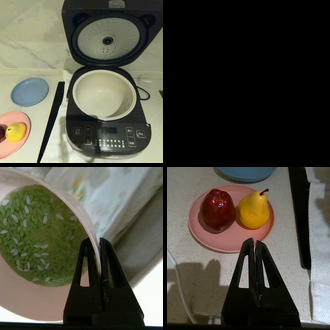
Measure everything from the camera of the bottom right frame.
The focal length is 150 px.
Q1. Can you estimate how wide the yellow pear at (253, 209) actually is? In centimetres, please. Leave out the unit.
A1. 6.4

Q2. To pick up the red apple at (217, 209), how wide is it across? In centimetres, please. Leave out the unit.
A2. 7.0

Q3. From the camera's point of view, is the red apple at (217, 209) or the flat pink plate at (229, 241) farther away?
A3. flat pink plate

